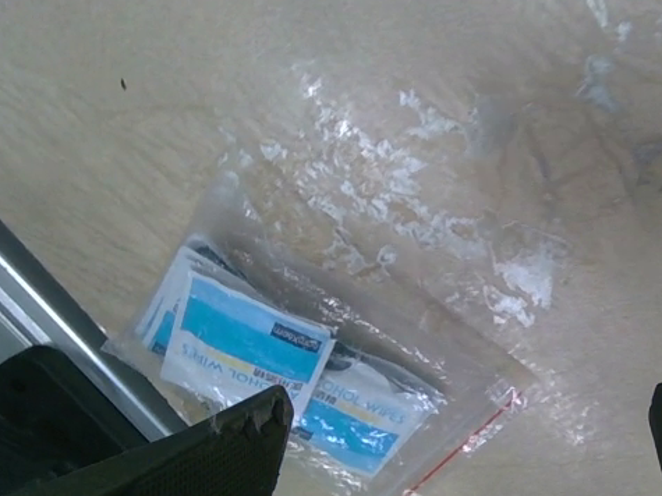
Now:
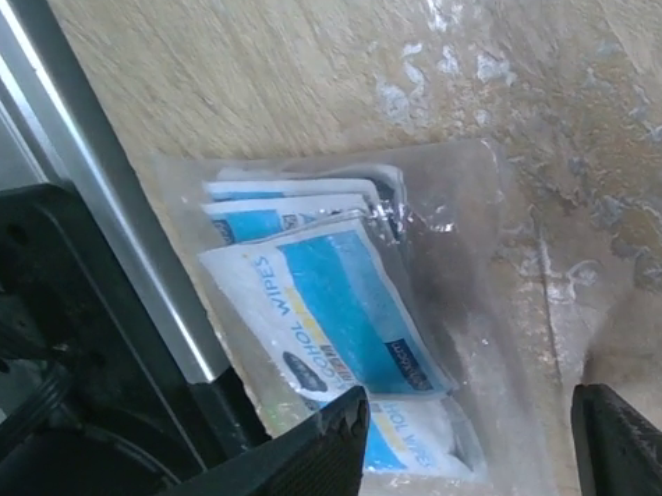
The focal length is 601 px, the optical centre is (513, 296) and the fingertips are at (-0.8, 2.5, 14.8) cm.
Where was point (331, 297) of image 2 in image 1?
[223, 331]
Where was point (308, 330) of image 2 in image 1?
[238, 368]
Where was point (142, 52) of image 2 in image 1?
[69, 230]
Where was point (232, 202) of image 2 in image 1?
[154, 322]
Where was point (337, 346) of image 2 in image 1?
[261, 364]
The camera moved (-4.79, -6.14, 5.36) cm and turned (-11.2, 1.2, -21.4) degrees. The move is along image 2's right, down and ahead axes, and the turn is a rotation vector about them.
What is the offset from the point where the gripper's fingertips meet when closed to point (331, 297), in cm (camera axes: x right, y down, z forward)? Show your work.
In image 1: (223, 331)
Lens distortion: small
With the camera's turn undone = (223, 331) rotated by (11.2, -1.2, 21.4) degrees = (230, 100)
Parallax in y = 100 − 297 = -197 px
Pixels from centre = 100 − 296 = -196 px
Depth = (focal length × move down − pixels from centre × move ahead) ÷ parallax = (601 × (-6.14) − (-196) × 5.36) ÷ (-197) = (-3690.14 − (-1050.56)) ÷ (-197) = -2639.58 ÷ (-197) = 13.4 cm
Right of the camera = (x − centre x) × depth ÷ focal length = (331 − 513) × 13.4 ÷ 601 = -4.1 cm
Down from the camera = (y − centre y) × depth ÷ focal length = (297 − 296) × 13.4 ÷ 601 = 0.0 cm
From the fingertips = (right, down, depth) − fingertips = (-4.1, 0.0, 13.4) − (-0.8, 2.5, 14.8) = (-3.3, -2.5, -1.4) cm
Would the fingertips close on that exact spot? no
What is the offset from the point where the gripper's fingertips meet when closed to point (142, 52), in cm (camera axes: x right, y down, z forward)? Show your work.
In image 1: (69, 230)
Lens distortion: small
With the camera's turn undone = (69, 230) rotated by (11.2, -1.2, 21.4) degrees = (100, -70)
Parallax in y = -70 − 52 = -122 px
Pixels from centre = -70 − 296 = -366 px
Depth = (focal length × move down − pixels from centre × move ahead) ÷ parallax = (601 × (-6.14) − (-366) × 5.36) ÷ (-122) = (-3690.14 − (-1961.76)) ÷ (-122) = -1728.38 ÷ (-122) = 14.2 cm
Right of the camera ≈ -8.9 cm
Down from the camera ≈ -5.9 cm
From the fingertips = (right, down, depth) − fingertips = (-8.9, -5.9, 14.2) − (-0.8, 2.5, 14.8) = (-8.1, -8.4, -0.6) cm
Would the fingertips close on that exact spot? no
